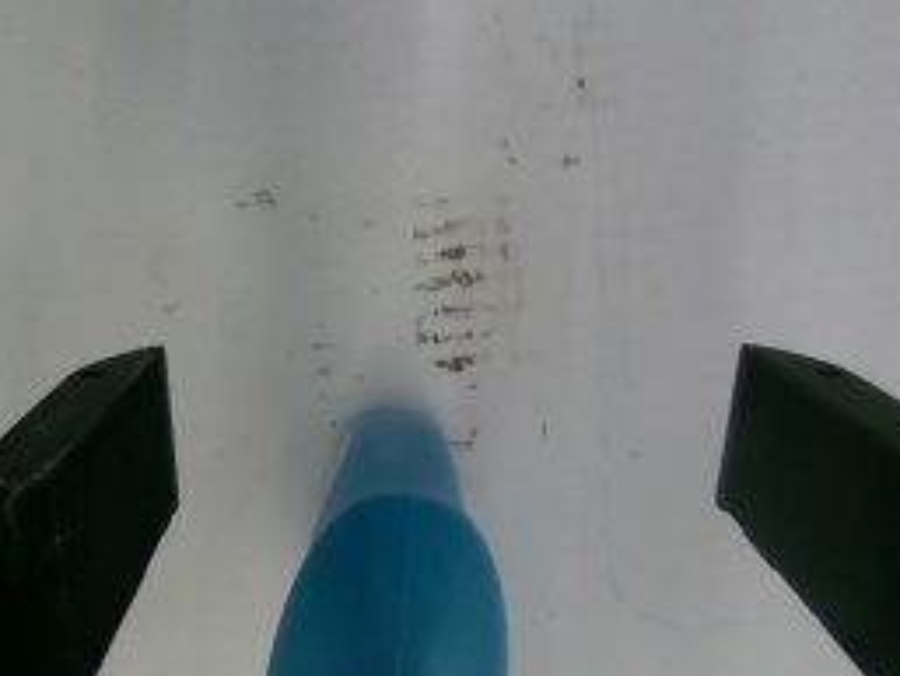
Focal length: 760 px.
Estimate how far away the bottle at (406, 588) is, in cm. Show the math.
Real span: about 4.6 cm
Edge pixels: (292, 588), (499, 588)
Span in the image = 499 - 292 = 207 px
Depth = focal length * real span / span in the image = 760 * 4.6 / 207 = 16.9 cm
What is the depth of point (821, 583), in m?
0.09
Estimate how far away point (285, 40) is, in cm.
30.3
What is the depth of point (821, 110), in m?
0.30
